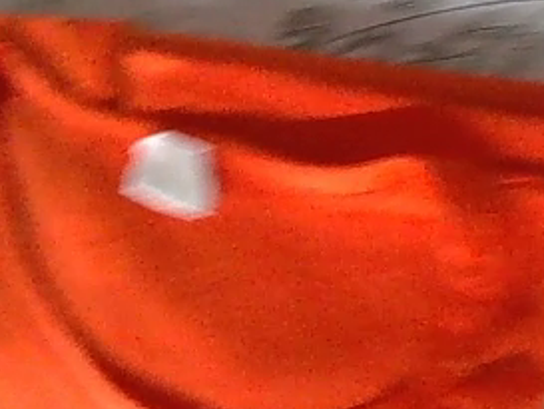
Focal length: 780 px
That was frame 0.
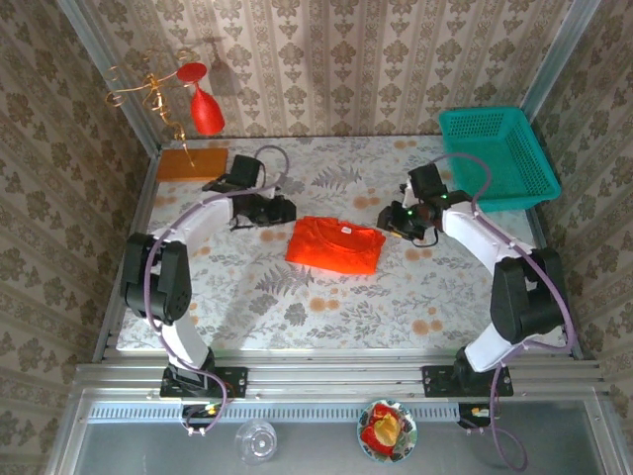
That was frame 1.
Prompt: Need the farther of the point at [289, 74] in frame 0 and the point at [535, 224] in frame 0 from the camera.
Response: the point at [289, 74] in frame 0

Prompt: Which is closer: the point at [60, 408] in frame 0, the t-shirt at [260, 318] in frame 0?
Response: the t-shirt at [260, 318] in frame 0

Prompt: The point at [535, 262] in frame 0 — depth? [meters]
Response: about 0.154 m

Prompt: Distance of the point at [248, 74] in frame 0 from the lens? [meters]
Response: about 0.190 m

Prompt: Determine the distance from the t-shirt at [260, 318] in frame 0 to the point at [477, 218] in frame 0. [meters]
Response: about 0.061 m

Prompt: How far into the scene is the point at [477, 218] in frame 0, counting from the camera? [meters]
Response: about 0.154 m

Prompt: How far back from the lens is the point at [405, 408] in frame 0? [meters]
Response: about 0.167 m

